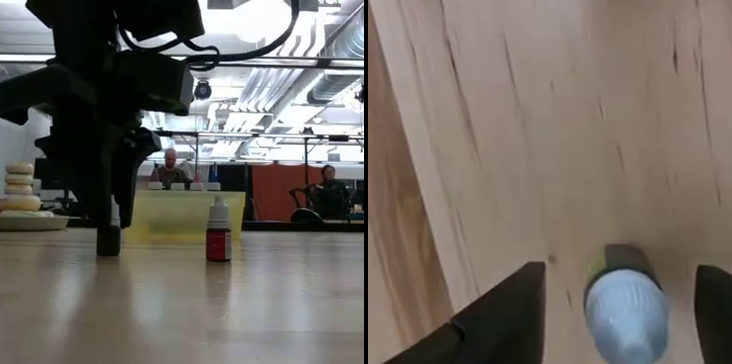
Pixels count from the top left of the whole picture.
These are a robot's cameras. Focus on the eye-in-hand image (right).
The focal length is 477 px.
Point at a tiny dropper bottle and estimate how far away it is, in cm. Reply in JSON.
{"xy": [626, 322], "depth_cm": 9.3}
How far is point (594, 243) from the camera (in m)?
0.130
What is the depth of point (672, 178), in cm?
12.7
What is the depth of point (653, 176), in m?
0.127
